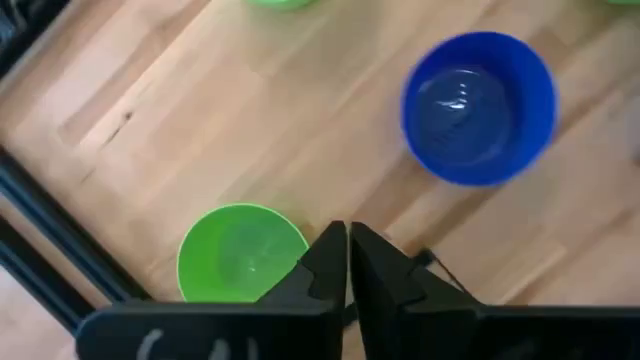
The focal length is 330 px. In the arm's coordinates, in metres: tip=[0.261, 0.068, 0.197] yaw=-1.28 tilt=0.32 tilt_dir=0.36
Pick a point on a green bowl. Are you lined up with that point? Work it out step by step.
Green bowl: at (240, 254)
Going straight down, the gripper lands at: (339, 197)
Gap right in the picture: about -0.096 m
Gap up in the picture: about -0.055 m
Picture right, in the arm's axes = (cos(yaw), sin(yaw)) = (cos(-1.28), sin(-1.28)) = (0.287, -0.958)
Picture up, in the arm's axes = (-sin(yaw), cos(yaw)) = (0.958, 0.287)
Move = gap right * picture right + gap up * picture up = -0.096 * (0.287, -0.958) + (-0.055) * (0.958, 0.287) = (-0.080, 0.076) m
Target = tip + move = (0.261, 0.068) + (-0.080, 0.076) = (0.181, 0.144) m
Length of the move = sqrt((-0.080)^2 + 0.076^2) = 0.110 m
Lined up (within 0.02 m)? 0.110 >= 0.02, so no
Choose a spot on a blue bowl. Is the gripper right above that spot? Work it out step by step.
Blue bowl: at (478, 108)
Going straight down, the gripper lands at: (339, 197)
Gap right in the picture: about 0.128 m
Gap up in the picture: about 0.082 m
Picture right, in the arm's axes = (cos(yaw), sin(yaw)) = (cos(-1.28), sin(-1.28)) = (0.287, -0.958)
Picture up, in the arm's axes = (-sin(yaw), cos(yaw)) = (0.958, 0.287)
Move = gap right * picture right + gap up * picture up = 0.128 * (0.287, -0.958) + 0.082 * (0.958, 0.287) = (0.115, -0.099) m
Target = tip + move = (0.261, 0.068) + (0.115, -0.099) = (0.376, -0.031) m
Length of the move = sqrt(0.115^2 + (-0.099)^2) = 0.152 m
Lined up (within 0.02 m)? 0.152 >= 0.02, so no
